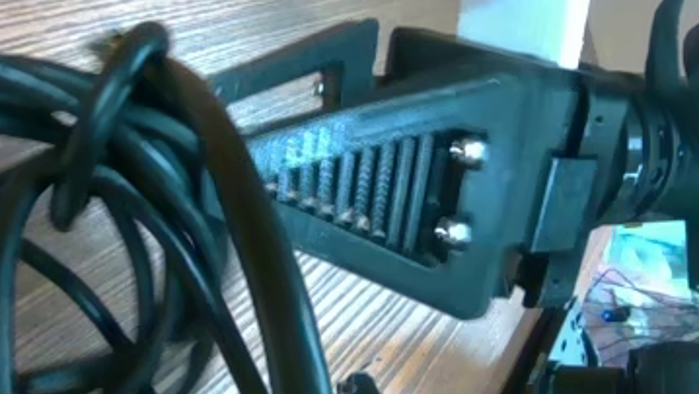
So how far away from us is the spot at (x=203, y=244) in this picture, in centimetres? Roughly 13.9 cm from the viewpoint.
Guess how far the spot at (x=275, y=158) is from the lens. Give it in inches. 5.5 in, roughly.
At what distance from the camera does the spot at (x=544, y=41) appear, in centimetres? 18.7 cm, roughly.
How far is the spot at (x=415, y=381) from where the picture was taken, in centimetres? About 42.7 cm from the camera.
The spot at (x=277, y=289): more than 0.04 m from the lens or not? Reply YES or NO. YES
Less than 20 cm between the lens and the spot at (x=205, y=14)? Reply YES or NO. NO
